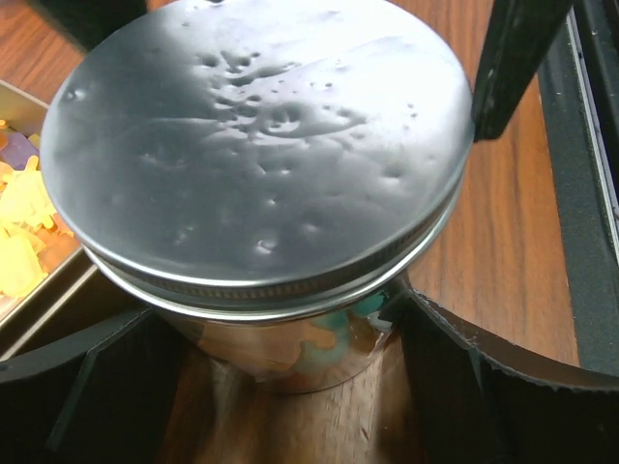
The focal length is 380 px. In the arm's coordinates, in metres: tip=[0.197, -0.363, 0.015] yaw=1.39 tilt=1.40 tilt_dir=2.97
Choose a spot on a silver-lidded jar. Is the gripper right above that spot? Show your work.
Silver-lidded jar: at (254, 159)
Where the gripper would land: (294, 297)
Error right in the image ≈ 0.004 m
Error up in the image ≈ -0.011 m, ignoring height (the point only appears above the landing spot because of the viewpoint)
Image right, in the arm's axes = (cos(yaw), sin(yaw)) = (cos(1.39), sin(1.39)) = (0.180, 0.984)
Image up, in the arm's axes = (-sin(yaw), cos(yaw)) = (-0.984, 0.180)
Move = error right × image right + error up × image up = 0.004 × (0.180, 0.984) + (-0.011) × (-0.984, 0.180) = (0.012, 0.002) m
Goal = tip + move = (0.197, -0.363) + (0.012, 0.002) = (0.209, -0.361) m
Length of the move = √(0.012² + 0.002²) = 0.012 m
Lined up (within 0.02 m)? 0.012 < 0.02, so yes
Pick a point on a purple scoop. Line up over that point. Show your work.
Purple scoop: at (17, 150)
Where the gripper would land: (294, 297)
Error right in the image ≈ -0.143 m
Error up in the image ≈ 0.081 m
Image right, in the arm's axes = (cos(yaw), sin(yaw)) = (cos(1.39), sin(1.39)) = (0.180, 0.984)
Image up, in the arm's axes = (-sin(yaw), cos(yaw)) = (-0.984, 0.180)
Move = error right × image right + error up × image up = -0.143 × (0.180, 0.984) + 0.081 × (-0.984, 0.180) = (-0.105, -0.126) m
Goal = tip + move = (0.197, -0.363) + (-0.105, -0.126) = (0.092, -0.489) m
Length of the move = √((-0.105)² + (-0.126)²) = 0.164 m
Already lined up (within 0.02 m)? 0.164 ≥ 0.02, so no
